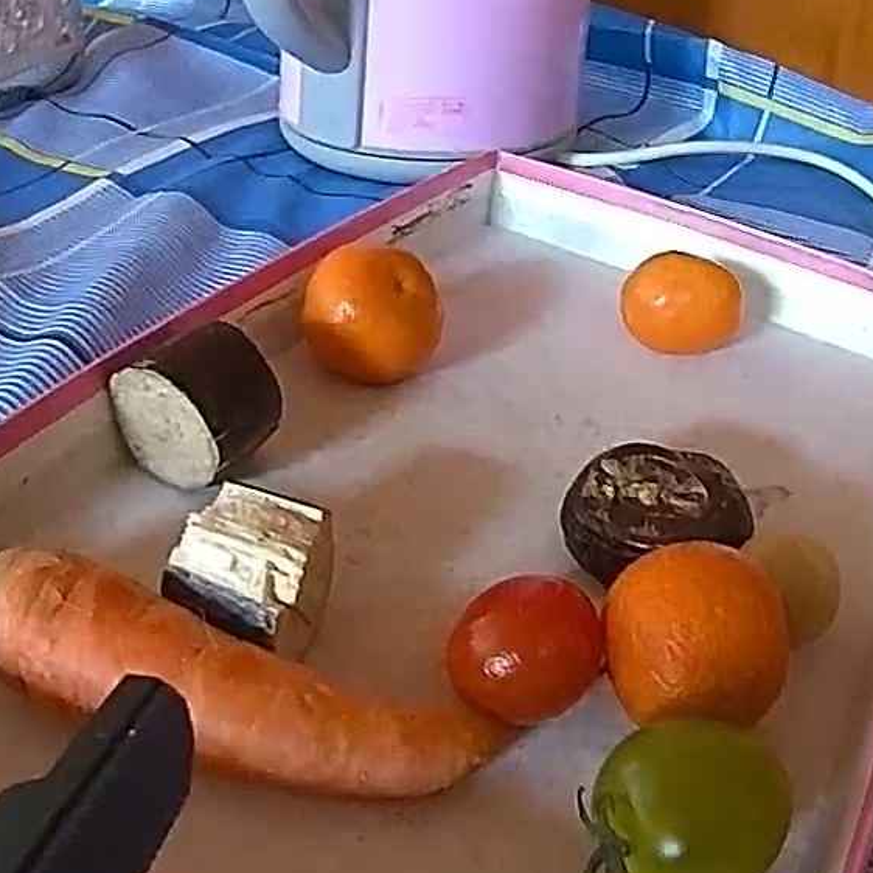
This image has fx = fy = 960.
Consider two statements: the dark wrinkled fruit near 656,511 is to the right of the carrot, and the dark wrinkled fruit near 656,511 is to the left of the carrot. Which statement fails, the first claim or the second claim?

The second claim.

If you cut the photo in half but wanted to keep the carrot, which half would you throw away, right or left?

Right.

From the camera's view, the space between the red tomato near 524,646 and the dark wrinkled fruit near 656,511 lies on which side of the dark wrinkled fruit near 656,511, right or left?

Left.

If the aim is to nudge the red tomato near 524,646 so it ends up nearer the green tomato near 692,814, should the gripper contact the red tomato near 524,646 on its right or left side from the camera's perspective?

Left.

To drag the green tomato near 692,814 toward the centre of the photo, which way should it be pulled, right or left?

Left.

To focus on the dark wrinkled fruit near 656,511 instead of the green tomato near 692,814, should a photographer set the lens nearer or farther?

Farther.

